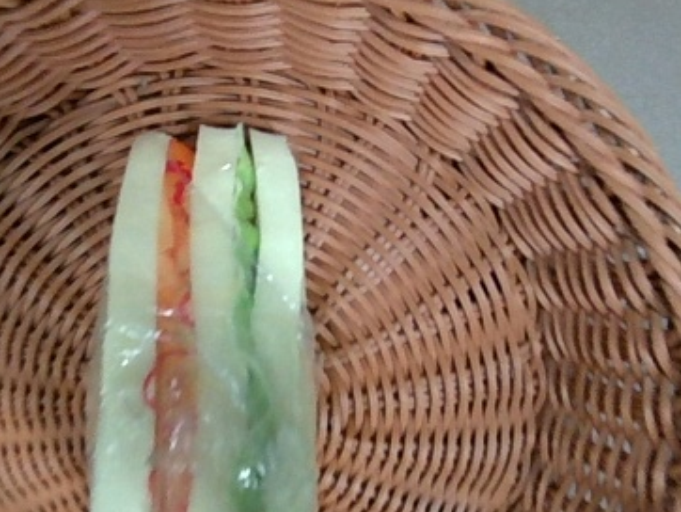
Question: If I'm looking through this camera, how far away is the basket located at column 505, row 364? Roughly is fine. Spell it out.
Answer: Twenty-four centimetres.

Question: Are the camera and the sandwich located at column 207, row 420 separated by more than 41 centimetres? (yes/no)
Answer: No.

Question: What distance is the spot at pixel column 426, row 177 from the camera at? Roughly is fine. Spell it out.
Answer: Twenty-two centimetres.

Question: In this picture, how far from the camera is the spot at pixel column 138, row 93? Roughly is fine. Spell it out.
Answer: Twenty-one centimetres.

